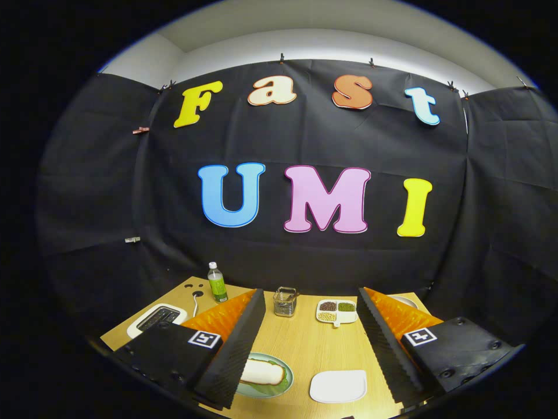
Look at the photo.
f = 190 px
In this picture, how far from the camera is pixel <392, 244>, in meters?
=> Around 0.722 m
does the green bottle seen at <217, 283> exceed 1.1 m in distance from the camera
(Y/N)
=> N
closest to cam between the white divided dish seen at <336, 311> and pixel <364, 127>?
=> The white divided dish seen at <336, 311>
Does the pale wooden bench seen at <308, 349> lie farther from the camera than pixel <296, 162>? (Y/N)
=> N
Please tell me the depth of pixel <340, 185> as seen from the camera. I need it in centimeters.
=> Around 74.8 cm
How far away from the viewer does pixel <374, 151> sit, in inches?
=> Around 28.0 in
